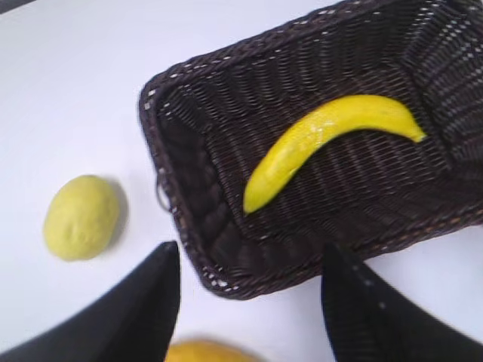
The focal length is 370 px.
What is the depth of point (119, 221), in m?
0.410
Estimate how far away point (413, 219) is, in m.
0.306
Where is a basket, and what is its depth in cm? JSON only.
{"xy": [378, 192], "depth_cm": 38.5}
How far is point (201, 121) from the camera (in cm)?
39.2
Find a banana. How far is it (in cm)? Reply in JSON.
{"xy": [349, 113], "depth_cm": 35.5}
